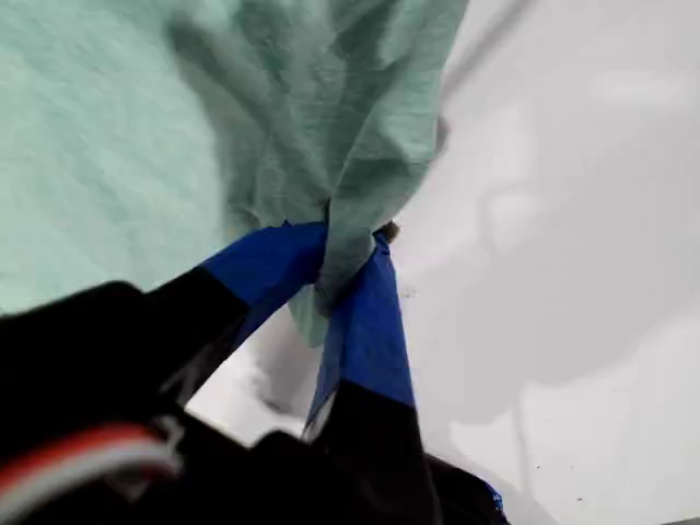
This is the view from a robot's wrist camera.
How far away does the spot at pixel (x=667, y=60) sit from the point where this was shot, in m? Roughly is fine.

It's about 0.17 m away.

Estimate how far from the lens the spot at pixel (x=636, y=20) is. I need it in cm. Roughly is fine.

Its depth is about 17 cm.

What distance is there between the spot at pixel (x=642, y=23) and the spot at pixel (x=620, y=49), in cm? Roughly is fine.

It's about 1 cm.

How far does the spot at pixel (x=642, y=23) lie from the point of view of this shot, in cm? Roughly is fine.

About 17 cm.

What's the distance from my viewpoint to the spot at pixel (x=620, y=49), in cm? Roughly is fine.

It's 17 cm away.

